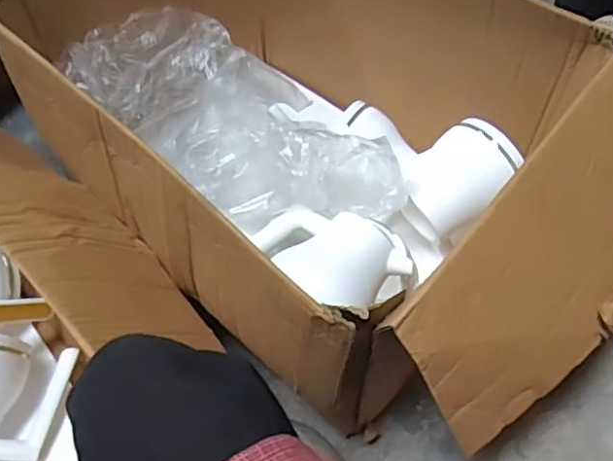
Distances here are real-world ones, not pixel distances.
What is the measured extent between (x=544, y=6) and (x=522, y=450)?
1.750 ft

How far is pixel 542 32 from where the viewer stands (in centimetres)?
72.5

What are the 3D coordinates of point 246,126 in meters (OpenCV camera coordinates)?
(-0.081, -0.139, 0.821)

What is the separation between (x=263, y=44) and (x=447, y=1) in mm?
379

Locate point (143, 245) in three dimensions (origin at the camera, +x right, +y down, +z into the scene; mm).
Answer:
(-194, 18, 727)

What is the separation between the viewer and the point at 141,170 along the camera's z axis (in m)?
0.612

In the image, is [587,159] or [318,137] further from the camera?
[318,137]

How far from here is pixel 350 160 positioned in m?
0.727

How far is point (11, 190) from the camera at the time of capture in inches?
24.96

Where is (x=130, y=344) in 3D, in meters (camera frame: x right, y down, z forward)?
(-0.110, 0.072, 0.385)

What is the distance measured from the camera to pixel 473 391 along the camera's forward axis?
55.4cm

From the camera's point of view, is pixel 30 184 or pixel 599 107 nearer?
pixel 599 107

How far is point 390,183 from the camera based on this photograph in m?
0.770

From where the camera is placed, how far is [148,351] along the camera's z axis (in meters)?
0.385

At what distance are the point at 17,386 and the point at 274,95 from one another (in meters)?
0.505

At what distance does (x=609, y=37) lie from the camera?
25.86 inches

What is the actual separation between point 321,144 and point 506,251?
0.263 metres

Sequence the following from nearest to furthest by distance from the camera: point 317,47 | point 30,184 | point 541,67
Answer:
point 30,184, point 541,67, point 317,47

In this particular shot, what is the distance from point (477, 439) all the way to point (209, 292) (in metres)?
0.310

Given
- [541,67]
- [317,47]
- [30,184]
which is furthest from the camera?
[317,47]

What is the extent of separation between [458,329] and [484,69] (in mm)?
456

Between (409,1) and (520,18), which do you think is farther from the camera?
(409,1)

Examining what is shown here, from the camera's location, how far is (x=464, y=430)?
22.59 inches
